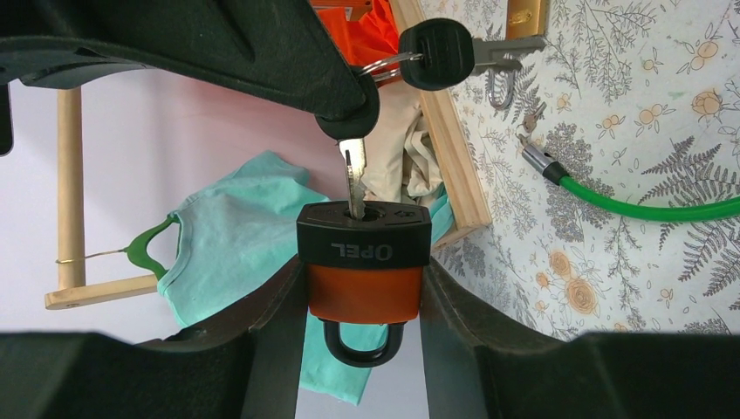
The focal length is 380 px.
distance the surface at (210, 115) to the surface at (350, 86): 741 millimeters
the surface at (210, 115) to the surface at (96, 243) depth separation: 116 millimeters
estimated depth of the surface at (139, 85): 743 millimeters
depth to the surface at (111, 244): 654 millimeters
